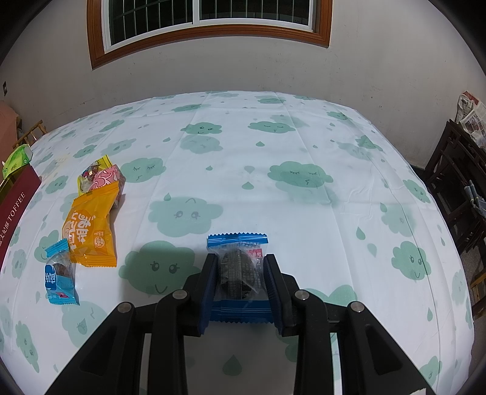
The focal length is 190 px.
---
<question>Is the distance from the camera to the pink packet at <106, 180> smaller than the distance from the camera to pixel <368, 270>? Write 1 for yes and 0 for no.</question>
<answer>0</answer>
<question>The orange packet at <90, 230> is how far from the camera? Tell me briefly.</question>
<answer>About 118 mm from the camera.</answer>
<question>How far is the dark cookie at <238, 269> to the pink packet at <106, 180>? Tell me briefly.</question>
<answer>~159 mm</answer>
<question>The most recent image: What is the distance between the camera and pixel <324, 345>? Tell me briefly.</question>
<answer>Depth: 46 mm.</answer>
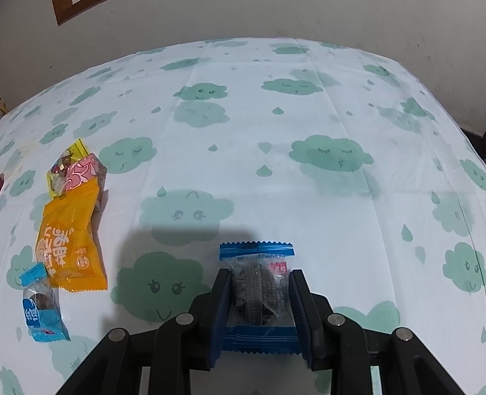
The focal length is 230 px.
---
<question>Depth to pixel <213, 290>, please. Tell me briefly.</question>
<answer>92 mm.</answer>
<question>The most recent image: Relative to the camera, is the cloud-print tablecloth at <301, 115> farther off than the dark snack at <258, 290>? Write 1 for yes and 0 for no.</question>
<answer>1</answer>
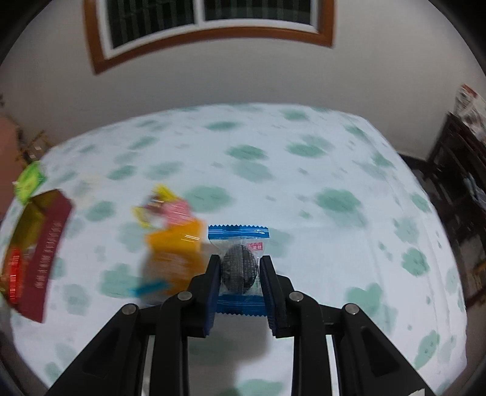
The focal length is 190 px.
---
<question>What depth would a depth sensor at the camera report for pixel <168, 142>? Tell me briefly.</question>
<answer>It's 365 mm away.</answer>
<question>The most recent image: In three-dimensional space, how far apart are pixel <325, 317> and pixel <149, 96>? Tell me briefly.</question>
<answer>Best guess: 1366 mm.</answer>
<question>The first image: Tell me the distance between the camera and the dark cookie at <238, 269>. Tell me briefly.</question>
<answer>That's 106 mm.</answer>
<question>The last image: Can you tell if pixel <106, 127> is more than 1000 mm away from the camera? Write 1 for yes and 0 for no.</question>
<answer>0</answer>
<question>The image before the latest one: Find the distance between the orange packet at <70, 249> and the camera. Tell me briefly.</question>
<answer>The camera is 118 mm from the orange packet at <70, 249>.</answer>
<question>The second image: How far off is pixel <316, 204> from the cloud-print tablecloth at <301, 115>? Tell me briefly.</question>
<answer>They're about 109 mm apart.</answer>
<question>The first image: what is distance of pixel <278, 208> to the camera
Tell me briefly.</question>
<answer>Approximately 163 mm.</answer>
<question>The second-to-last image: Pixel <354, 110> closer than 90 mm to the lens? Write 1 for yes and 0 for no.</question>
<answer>0</answer>
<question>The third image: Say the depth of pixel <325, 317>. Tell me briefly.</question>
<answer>It's about 65 mm away.</answer>
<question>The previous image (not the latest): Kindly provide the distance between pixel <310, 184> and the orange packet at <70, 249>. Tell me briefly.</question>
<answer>approx 176 mm</answer>
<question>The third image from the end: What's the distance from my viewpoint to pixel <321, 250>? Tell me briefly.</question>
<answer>Looks like 136 mm.</answer>
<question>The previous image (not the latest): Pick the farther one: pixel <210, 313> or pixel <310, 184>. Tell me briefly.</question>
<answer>Pixel <310, 184> is deeper.</answer>
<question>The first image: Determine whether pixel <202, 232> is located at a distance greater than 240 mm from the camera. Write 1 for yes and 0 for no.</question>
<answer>0</answer>
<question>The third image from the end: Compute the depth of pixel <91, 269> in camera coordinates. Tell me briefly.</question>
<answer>Close to 118 mm.</answer>
